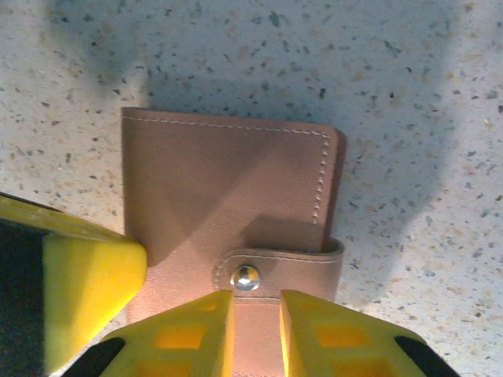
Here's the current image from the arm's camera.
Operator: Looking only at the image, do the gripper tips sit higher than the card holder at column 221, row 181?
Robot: No.
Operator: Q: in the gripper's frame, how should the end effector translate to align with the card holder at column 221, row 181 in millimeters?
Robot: 12 millimetres to the left and 31 millimetres up, then it's aligned.
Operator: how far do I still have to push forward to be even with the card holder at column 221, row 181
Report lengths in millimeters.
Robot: Still 23 millimetres.
